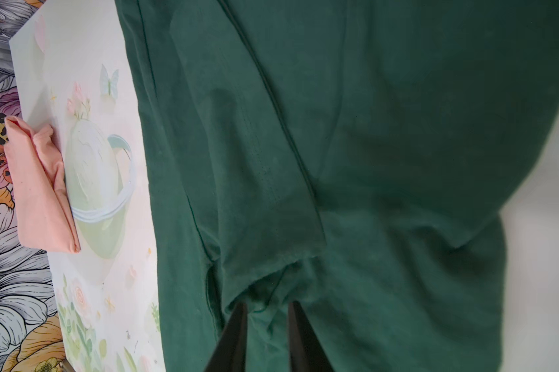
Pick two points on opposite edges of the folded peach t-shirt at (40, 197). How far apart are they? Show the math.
True size ~ 22.1 cm
Opposite edges: (25, 122), (51, 251)
Size in the image = sqrt((51 - 25)**2 + (251 - 122)**2) = 132 px
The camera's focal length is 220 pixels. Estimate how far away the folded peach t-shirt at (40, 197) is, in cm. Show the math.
Depth = focal length * true size / size in the image = 220 * 22.1 / 132 = 36.8 cm
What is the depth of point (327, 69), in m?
0.122
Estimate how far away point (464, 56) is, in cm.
9.4
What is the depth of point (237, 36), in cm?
14.4
